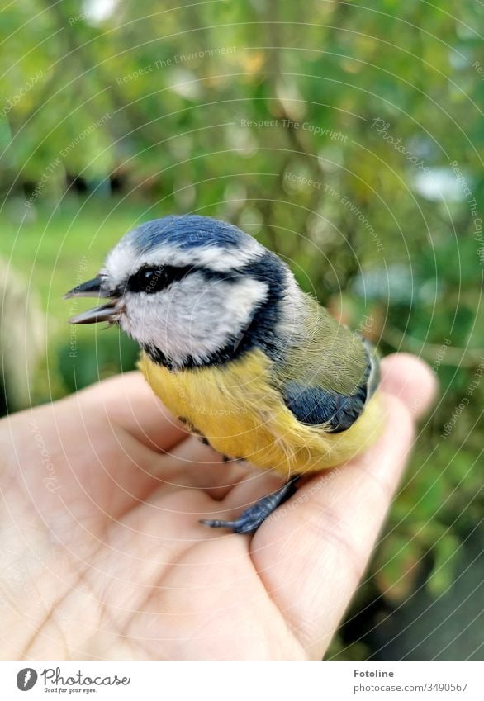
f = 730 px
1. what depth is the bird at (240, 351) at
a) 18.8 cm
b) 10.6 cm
b) 10.6 cm
